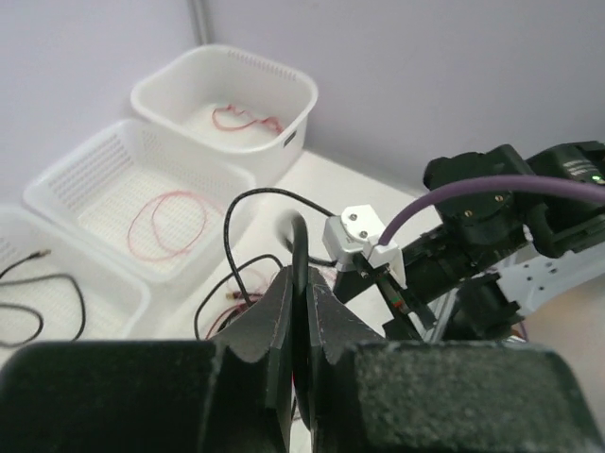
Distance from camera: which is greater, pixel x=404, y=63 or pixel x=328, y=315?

pixel x=404, y=63

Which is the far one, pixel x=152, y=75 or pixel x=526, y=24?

pixel x=152, y=75

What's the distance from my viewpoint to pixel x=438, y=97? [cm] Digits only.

69.7

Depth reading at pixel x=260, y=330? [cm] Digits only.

8.4

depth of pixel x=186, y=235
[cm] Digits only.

72.4

